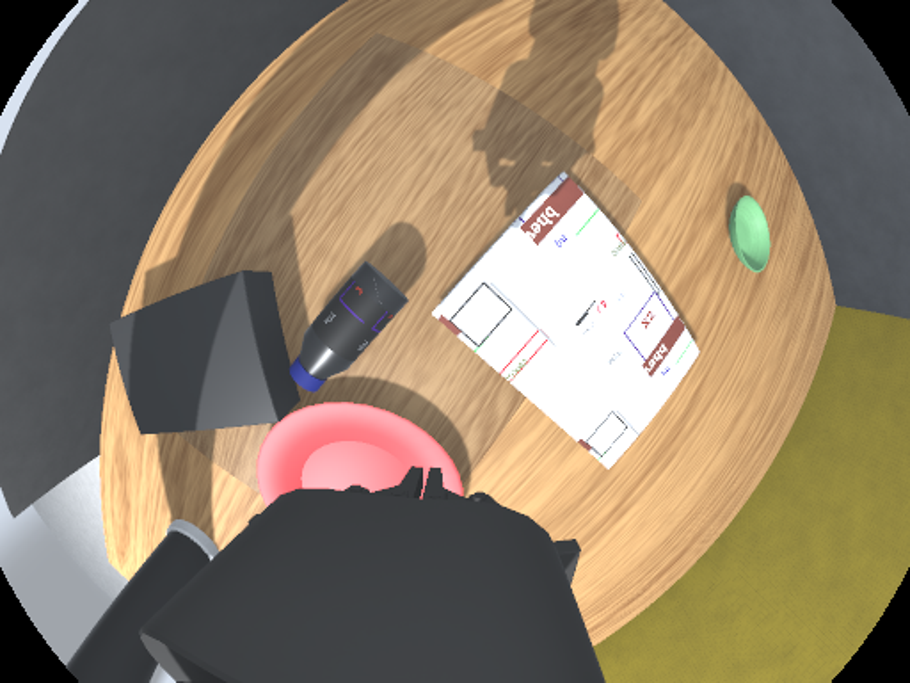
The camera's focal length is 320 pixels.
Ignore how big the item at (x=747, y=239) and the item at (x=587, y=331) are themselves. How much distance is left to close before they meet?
0.128 m
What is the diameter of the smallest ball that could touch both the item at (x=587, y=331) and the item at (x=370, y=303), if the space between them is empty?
0.022 m
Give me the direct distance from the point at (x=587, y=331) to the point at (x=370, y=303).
0.183 m
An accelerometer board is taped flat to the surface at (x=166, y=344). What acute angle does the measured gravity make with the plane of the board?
90 degrees
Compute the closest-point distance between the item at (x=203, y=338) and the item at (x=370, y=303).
0.011 m
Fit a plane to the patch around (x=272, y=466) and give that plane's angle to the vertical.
70 degrees
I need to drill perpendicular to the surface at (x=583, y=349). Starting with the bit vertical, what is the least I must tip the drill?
0 degrees
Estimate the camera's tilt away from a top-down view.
12 degrees
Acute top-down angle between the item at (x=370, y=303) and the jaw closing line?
46 degrees
